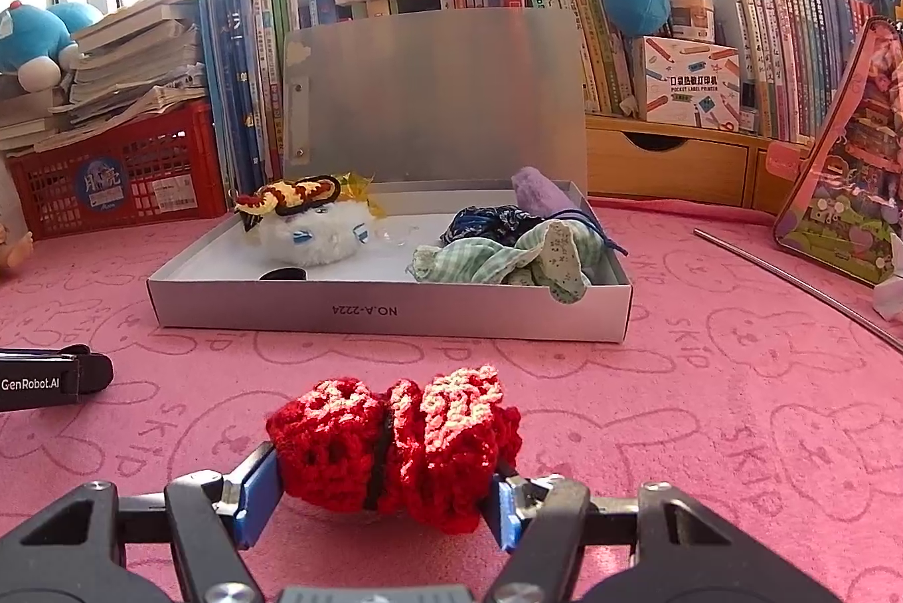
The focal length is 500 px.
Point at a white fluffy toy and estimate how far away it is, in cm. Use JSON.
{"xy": [306, 228], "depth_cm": 35.7}
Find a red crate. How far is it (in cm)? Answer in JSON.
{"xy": [99, 183], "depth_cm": 56.7}
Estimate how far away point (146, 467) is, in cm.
20.2
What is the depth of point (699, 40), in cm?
36.9
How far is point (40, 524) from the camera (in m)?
0.067
